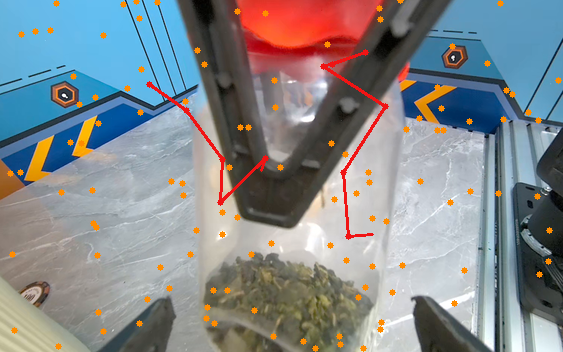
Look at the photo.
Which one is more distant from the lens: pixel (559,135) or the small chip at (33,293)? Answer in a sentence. The more distant is the small chip at (33,293).
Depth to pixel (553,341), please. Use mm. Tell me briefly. Somewhere near 234 mm.
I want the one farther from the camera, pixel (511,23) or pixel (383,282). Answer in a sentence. Pixel (511,23) sits farther back.
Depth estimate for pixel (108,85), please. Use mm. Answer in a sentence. I'd estimate 563 mm.
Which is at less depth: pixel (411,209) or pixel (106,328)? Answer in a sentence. Pixel (106,328) is in front.
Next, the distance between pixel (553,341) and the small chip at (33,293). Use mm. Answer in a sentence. I get 570 mm.
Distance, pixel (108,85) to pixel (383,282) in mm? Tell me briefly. 639 mm
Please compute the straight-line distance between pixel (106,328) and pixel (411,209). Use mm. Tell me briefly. approx 401 mm
